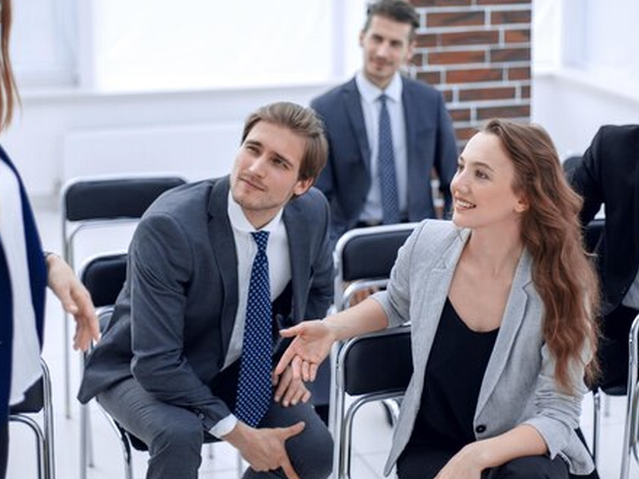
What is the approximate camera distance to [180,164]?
22.7ft

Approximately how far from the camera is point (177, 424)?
2.86 meters

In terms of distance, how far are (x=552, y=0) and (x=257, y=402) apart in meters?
5.10

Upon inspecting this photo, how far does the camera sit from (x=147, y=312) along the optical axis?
286 cm

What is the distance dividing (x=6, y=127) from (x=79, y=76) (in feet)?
16.9

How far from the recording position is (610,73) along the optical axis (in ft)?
23.6

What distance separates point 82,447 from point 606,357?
1.36 meters

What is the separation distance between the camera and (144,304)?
113 inches

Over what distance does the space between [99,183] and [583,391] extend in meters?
1.78

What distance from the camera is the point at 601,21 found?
7.30 meters

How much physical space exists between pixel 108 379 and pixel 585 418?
1833 millimetres

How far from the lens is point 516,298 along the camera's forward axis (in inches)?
107

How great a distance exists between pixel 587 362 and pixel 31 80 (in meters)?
4.81

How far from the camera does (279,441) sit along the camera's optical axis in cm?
295

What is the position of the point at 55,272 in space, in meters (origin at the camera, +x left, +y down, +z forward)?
(0.42, 0.05, 2.15)

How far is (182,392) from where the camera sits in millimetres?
2884

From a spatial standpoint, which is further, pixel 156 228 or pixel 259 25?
pixel 259 25

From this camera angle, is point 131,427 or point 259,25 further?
point 259,25

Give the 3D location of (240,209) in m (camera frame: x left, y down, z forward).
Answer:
(0.18, -0.07, 2.96)

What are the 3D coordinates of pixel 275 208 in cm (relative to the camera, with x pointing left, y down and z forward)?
(10, -7, 299)

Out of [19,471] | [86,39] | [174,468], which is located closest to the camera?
[174,468]

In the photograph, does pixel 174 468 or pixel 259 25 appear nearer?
pixel 174 468

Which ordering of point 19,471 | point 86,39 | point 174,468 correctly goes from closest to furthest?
point 174,468 → point 19,471 → point 86,39
